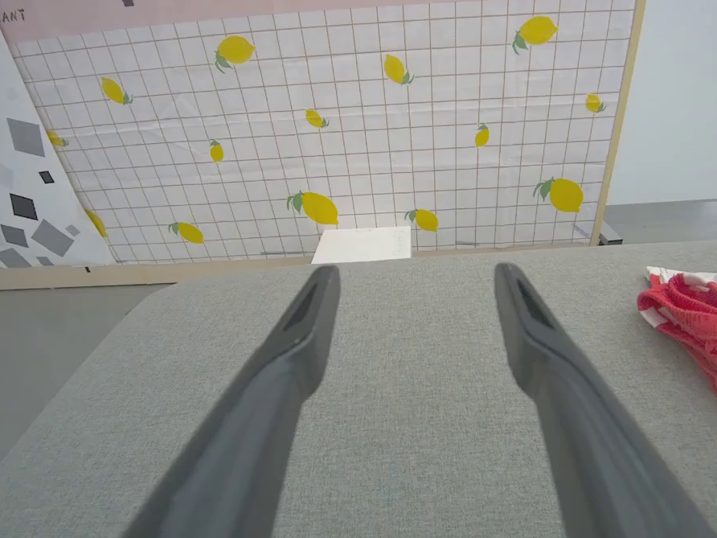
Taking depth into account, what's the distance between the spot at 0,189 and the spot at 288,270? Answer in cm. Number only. 97.7
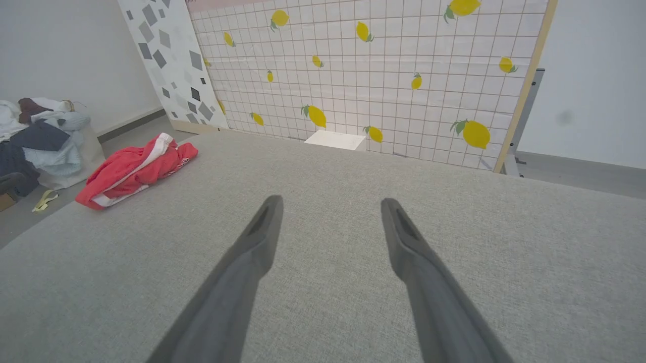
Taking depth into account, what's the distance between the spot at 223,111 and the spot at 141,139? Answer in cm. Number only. 74.7
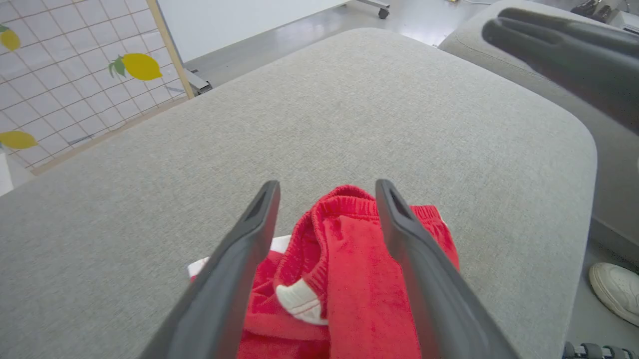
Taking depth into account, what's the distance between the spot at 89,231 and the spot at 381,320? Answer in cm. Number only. 24.4
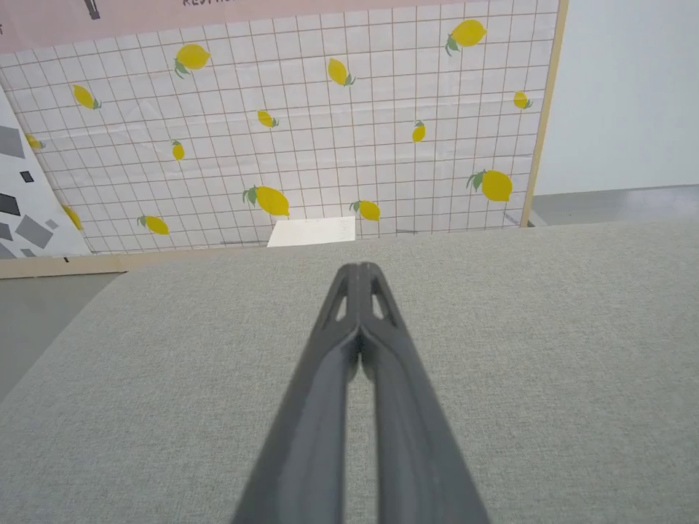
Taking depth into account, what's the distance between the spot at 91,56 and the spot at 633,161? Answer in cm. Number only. 149.1
